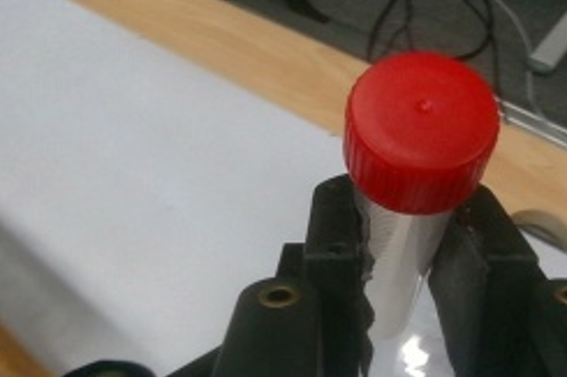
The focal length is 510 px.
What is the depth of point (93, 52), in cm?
41.0
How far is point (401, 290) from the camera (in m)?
0.091
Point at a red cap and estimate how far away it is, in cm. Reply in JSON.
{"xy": [422, 116], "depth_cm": 5.5}
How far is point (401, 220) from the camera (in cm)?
7.1
